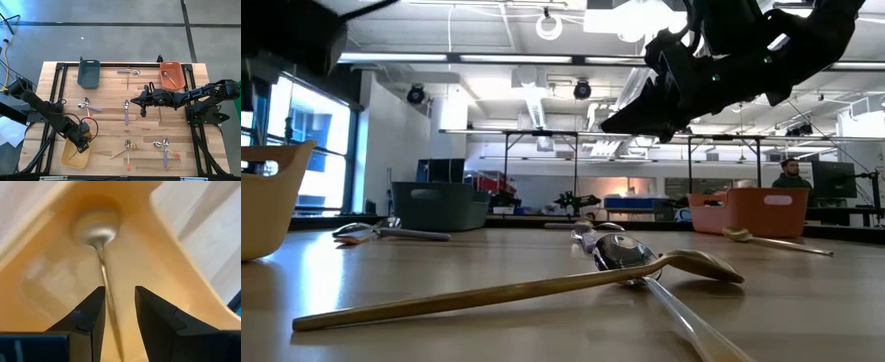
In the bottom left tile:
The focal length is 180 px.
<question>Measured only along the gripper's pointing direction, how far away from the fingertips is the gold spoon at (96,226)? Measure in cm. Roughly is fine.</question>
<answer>5</answer>
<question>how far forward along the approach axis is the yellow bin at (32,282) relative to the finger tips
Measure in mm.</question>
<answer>50</answer>
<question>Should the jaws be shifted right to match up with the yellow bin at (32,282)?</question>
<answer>No</answer>
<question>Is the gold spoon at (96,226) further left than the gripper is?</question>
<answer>Yes</answer>
